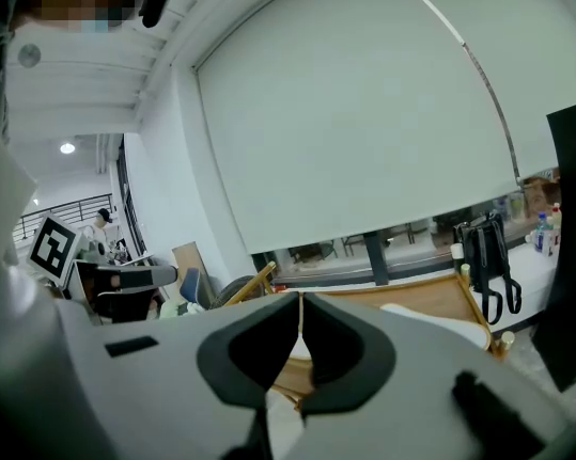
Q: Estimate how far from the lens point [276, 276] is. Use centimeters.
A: approx. 146.7 cm
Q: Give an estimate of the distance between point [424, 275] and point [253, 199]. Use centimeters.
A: approx. 118.1 cm
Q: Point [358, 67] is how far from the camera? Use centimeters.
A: approx. 51.9 cm
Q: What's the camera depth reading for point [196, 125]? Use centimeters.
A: approx. 105.6 cm
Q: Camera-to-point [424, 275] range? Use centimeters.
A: approx. 74.3 cm
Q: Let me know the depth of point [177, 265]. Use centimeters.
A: approx. 164.1 cm
